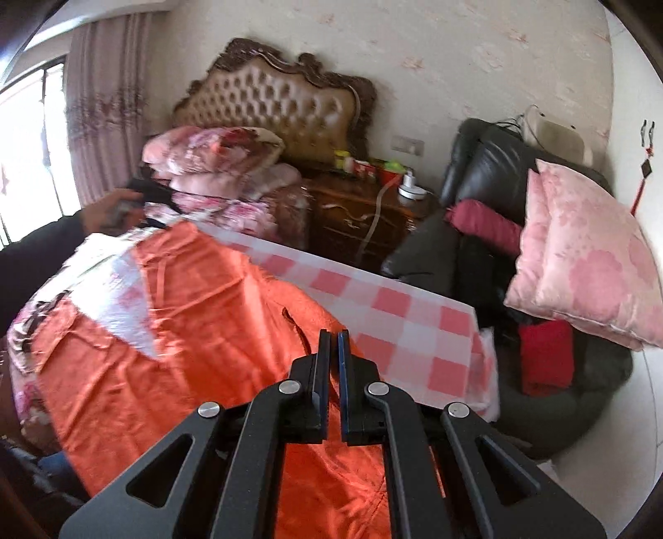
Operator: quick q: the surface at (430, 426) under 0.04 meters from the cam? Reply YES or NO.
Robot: NO
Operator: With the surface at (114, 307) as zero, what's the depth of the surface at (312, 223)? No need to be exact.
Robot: 0.9 meters
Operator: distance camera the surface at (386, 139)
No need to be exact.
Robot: 1.3 meters
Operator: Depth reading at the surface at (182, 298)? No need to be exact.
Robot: 0.4 meters
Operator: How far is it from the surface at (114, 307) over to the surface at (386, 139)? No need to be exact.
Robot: 1.4 meters
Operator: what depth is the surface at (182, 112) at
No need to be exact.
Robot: 1.8 meters
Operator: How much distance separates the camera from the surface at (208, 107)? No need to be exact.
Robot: 1.6 meters
